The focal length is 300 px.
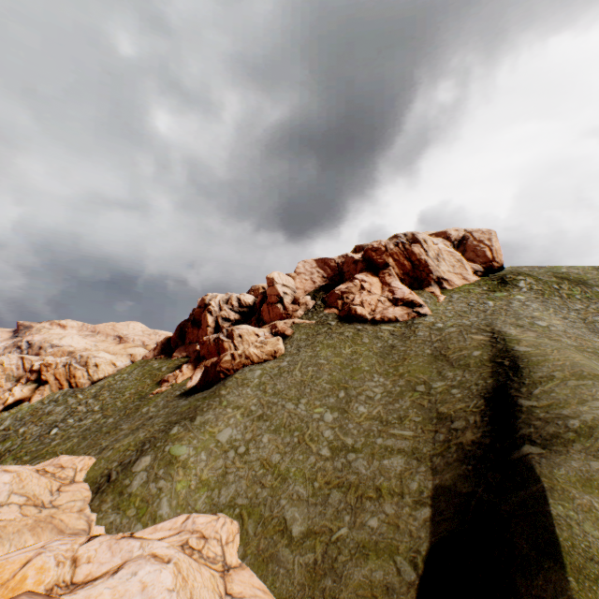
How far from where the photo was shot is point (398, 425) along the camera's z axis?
2291cm

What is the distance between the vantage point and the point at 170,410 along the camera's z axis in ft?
105

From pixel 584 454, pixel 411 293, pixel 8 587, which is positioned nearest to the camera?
pixel 8 587

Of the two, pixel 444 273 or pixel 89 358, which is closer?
pixel 444 273

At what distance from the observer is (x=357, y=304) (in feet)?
143

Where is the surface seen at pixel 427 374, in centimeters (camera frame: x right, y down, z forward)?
(1209, 713, 2834)

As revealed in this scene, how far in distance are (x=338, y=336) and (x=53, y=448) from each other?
35.7m

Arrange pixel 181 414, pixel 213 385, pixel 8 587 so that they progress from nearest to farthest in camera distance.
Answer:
pixel 8 587 → pixel 181 414 → pixel 213 385

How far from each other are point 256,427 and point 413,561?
15.2 m

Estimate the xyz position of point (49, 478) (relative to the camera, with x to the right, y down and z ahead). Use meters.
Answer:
(-18.36, 13.15, 21.97)

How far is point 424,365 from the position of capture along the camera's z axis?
30016mm

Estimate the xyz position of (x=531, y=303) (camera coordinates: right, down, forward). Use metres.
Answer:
(30.55, 0.56, 39.50)

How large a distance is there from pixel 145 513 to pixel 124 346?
5343cm

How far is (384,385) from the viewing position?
2877 cm

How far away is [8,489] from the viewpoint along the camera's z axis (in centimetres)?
1883

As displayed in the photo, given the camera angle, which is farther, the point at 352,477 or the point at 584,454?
the point at 352,477

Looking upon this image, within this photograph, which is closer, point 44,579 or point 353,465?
point 44,579

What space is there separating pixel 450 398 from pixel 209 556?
19261mm

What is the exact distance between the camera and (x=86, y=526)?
658 inches

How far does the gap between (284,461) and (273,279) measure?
34642 mm

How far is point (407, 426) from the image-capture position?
22.5m

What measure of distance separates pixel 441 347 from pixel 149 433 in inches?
1195

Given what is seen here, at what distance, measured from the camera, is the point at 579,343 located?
28281mm
